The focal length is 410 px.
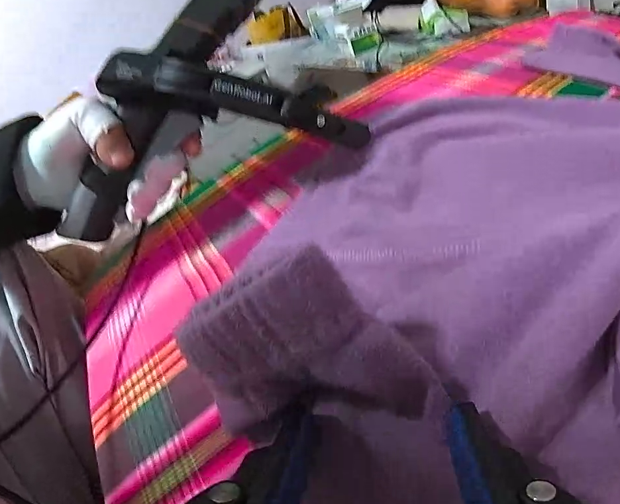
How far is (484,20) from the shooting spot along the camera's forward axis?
35.02 inches

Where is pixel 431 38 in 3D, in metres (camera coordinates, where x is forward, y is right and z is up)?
(0.891, 0.277, 0.548)

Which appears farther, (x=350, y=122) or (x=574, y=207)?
(x=350, y=122)

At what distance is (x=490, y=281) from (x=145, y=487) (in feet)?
0.630

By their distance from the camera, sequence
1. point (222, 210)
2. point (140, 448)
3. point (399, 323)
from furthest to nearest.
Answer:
point (222, 210) → point (140, 448) → point (399, 323)

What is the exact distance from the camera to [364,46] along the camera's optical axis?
95.5cm

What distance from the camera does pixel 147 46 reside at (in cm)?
146.9

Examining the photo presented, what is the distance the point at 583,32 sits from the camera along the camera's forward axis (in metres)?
0.312

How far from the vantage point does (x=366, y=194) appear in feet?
0.790

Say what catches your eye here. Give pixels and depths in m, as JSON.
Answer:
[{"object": "ribbed cuff", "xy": [279, 320], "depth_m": 0.122}]

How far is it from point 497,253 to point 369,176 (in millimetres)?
114

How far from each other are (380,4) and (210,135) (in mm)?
686

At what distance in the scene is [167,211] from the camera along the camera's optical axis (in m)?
0.379

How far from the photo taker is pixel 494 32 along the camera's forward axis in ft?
1.403

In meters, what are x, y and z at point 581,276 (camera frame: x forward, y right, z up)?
(0.126, 0.100, -0.007)

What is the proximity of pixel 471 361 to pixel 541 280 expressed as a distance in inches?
1.64

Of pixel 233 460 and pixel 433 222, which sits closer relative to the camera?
pixel 233 460

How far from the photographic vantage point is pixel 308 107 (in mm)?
238
